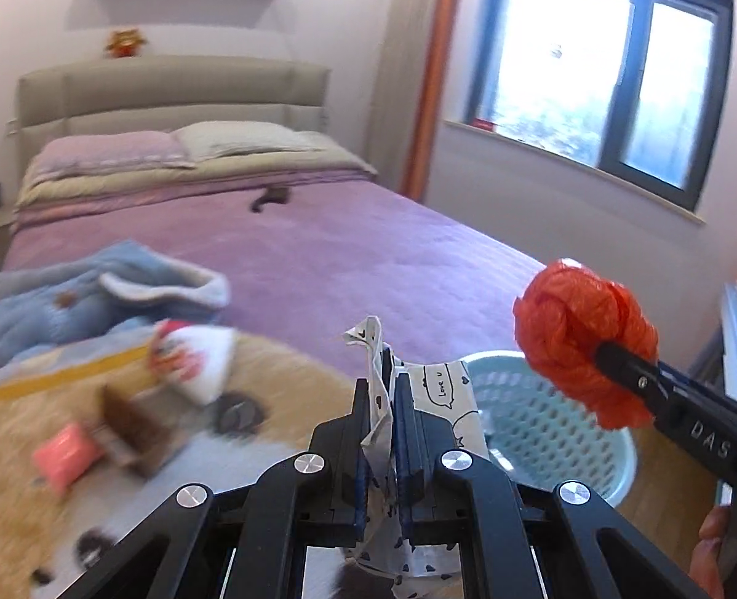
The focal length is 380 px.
**If I'm looking through this camera, how far away is the surface at (562, 182)? [centimeters]**
172

**Which is more close to camera, the surface at (242, 471) or the surface at (243, 131)?**
surface at (242, 471)

**Is the surface at (127, 205) set back farther from the camera than the surface at (350, 457)? (yes/no)**
Yes.

**From the camera, how far is the surface at (196, 4)? [centimeters]**
149

**The surface at (690, 361) is how far from the camera? [centimeters]**
133

**what is distance between the surface at (242, 471) and the surface at (127, 205)
[centimeters]**
134

**Determine the distance from the surface at (562, 182) to the surface at (243, 131). [centimeters]**
162

